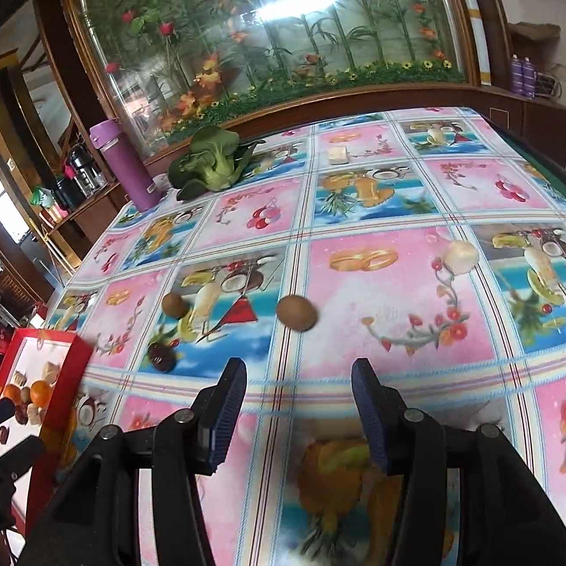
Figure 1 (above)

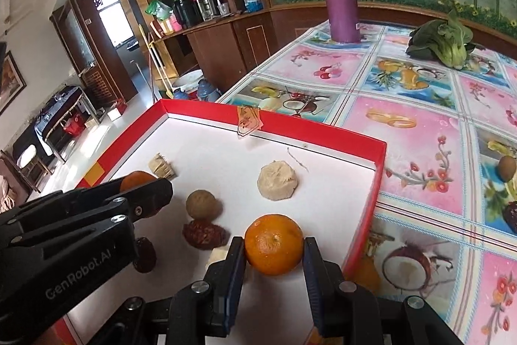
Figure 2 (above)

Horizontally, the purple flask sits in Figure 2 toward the right.
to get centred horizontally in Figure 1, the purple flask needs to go right.
